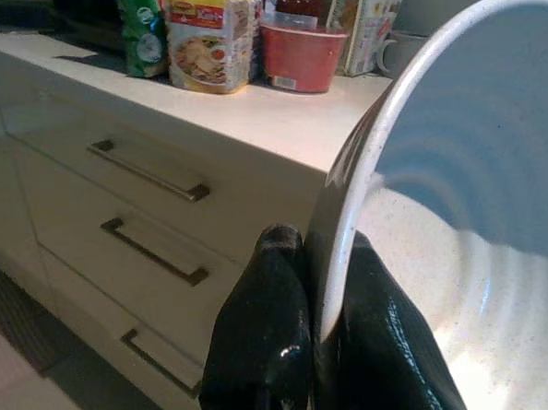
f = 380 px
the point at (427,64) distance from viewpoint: 6.8 cm
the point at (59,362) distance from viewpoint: 96.9 cm
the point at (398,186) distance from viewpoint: 13.6 cm
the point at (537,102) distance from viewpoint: 12.7 cm
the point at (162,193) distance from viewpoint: 49.2 cm
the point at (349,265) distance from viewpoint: 6.9 cm
